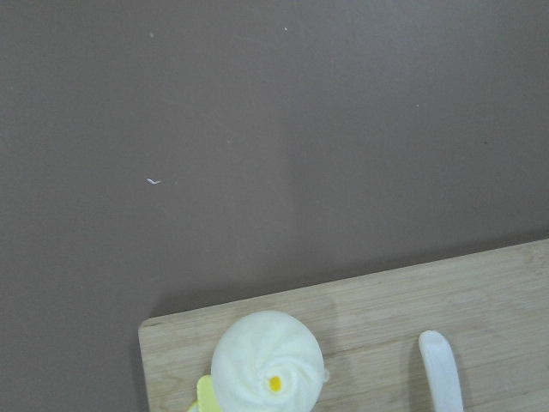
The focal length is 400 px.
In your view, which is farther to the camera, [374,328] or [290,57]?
[290,57]

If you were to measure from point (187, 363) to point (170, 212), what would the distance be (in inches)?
3.48

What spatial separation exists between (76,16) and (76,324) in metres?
0.190

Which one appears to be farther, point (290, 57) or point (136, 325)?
point (290, 57)

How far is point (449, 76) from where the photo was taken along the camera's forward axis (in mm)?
271

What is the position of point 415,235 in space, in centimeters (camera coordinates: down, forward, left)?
(1.8, 25.9, -9.1)

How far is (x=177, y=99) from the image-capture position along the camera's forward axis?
0.825 feet

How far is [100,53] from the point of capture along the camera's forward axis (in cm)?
25.0

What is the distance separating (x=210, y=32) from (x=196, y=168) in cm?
9.0

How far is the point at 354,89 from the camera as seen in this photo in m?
0.264

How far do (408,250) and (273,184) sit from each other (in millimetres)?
97

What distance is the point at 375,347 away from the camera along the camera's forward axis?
9.21 inches

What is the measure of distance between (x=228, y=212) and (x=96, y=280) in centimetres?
8.8

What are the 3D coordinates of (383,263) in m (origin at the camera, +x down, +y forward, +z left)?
(0.036, 0.255, -0.070)

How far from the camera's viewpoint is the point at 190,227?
0.806 ft

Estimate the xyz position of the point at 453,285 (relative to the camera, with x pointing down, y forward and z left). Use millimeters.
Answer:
(47, 242, -108)

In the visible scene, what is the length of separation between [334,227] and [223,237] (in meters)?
0.070

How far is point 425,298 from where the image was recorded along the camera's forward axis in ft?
0.786

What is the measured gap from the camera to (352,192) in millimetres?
258

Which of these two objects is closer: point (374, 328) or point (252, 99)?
point (374, 328)

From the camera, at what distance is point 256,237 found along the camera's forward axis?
0.249 m
